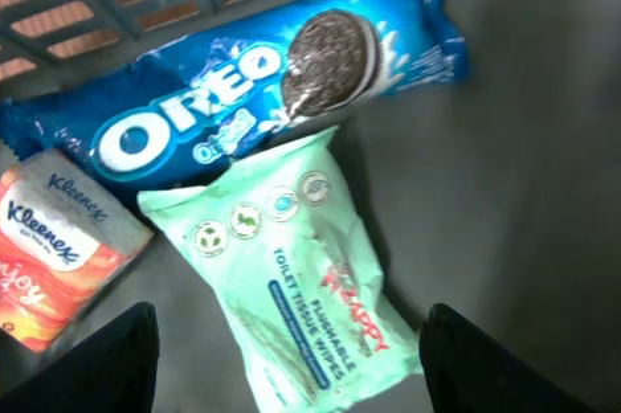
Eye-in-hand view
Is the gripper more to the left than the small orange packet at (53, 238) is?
no
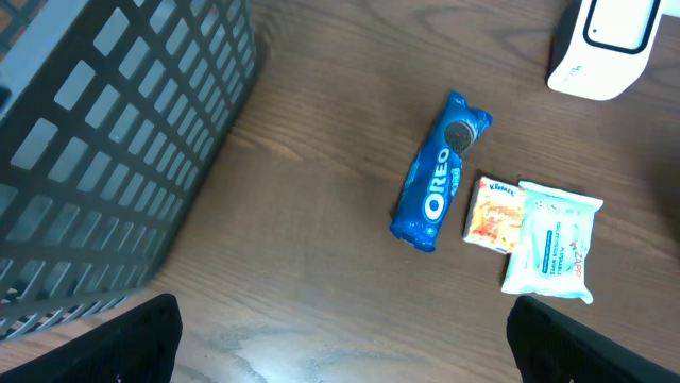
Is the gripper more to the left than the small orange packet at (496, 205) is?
yes
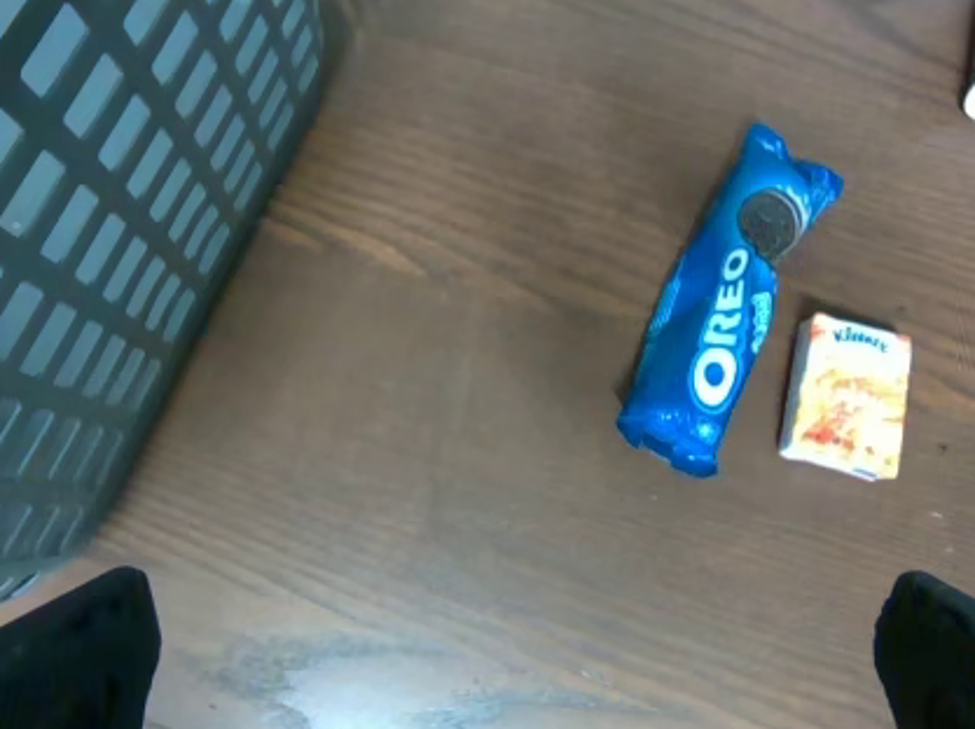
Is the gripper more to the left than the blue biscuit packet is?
yes
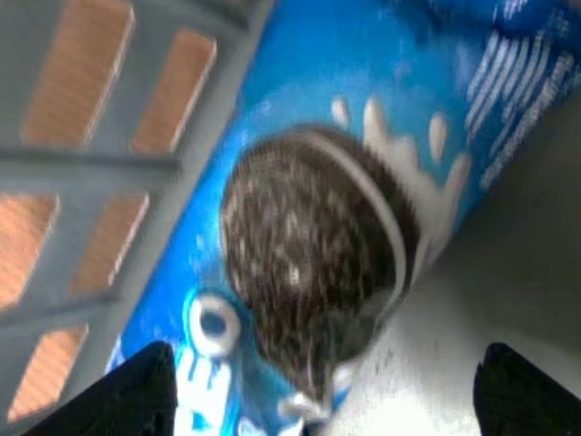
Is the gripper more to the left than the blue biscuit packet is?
yes
